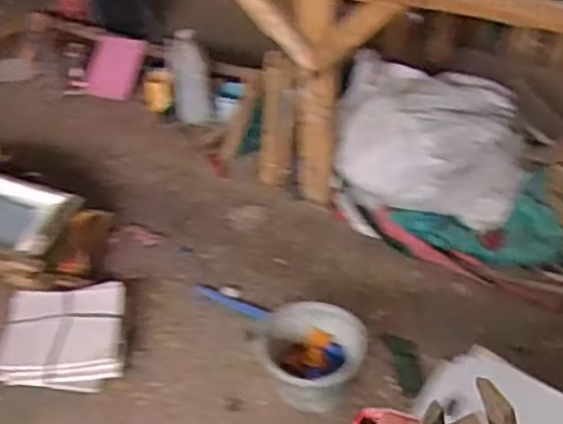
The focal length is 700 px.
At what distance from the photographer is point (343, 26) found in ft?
6.005

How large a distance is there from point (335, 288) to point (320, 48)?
2.189ft

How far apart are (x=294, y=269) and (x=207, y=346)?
39.4cm

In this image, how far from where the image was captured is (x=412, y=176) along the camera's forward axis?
1.984 metres

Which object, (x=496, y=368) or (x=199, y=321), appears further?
(x=199, y=321)

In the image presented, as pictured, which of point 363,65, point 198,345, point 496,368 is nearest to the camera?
point 496,368

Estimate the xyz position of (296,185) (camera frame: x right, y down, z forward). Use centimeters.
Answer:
(4.8, -8.6, 222.8)

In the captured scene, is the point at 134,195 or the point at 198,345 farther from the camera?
the point at 134,195

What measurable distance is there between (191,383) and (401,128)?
962 mm

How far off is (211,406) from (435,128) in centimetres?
101.0

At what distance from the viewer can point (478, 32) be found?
2718 mm

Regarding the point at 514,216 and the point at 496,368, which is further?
the point at 514,216

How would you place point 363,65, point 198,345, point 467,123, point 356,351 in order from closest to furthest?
point 356,351 → point 198,345 → point 467,123 → point 363,65

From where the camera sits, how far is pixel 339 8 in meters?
1.807

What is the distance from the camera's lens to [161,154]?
2472 millimetres

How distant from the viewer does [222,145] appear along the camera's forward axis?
238.7cm

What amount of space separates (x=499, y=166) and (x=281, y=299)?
28.00 inches

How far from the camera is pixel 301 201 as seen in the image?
225.8cm

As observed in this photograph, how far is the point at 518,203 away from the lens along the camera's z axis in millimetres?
1960

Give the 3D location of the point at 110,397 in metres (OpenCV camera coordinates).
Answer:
(-0.399, 0.431, 1.620)

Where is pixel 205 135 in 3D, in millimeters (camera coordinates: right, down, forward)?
(-275, -275, 2526)

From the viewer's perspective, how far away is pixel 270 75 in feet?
6.697

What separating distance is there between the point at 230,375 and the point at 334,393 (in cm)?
25.9
